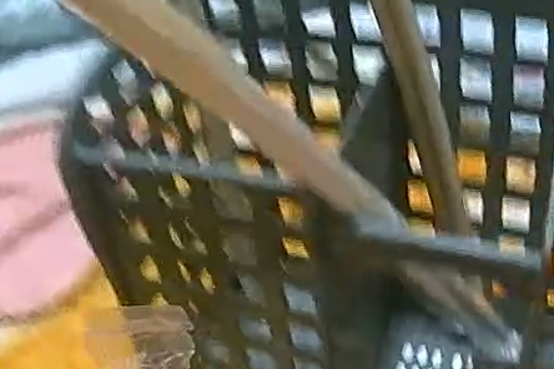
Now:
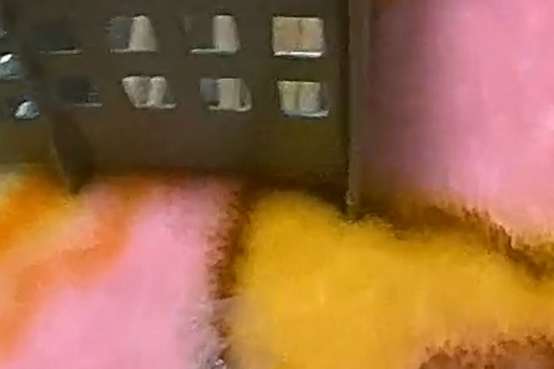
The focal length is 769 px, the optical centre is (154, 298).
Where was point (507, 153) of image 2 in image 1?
out of view
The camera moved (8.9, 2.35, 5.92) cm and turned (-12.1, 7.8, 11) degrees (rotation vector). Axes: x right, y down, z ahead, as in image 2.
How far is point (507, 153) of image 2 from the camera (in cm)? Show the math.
Same point in image 1: out of view, so can't triangulate
Depth ≈ 14.0 cm
